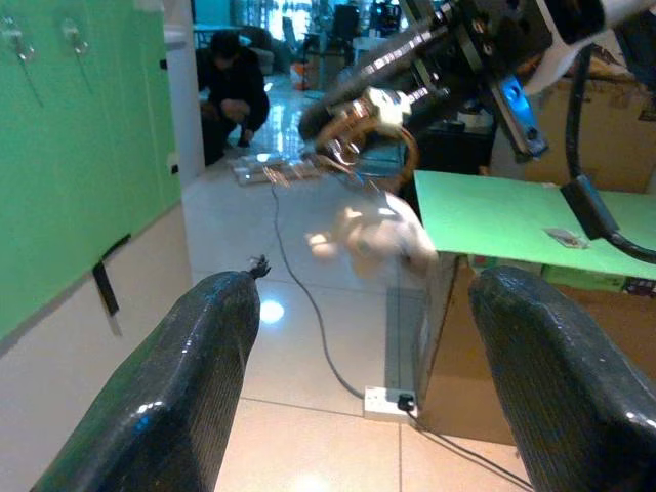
Is the spot at pixel (501, 126) more than 0.08 m from where the picture was taken? Return a boolean. -> True
Is the pale fob located at (375, 236) more than 0.2 m from where the picture was taken? Return a boolean. -> False
Is the spot at pixel (421, 128) more than 0.1 m from where the picture was taken? Return a boolean. -> True
Is the spot at pixel (528, 458) more than 0.04 m from where the picture was taken? Return a boolean. -> True
Is the spot at pixel (316, 458) more than 0.4 m from where the picture was taken? Return a boolean. -> True
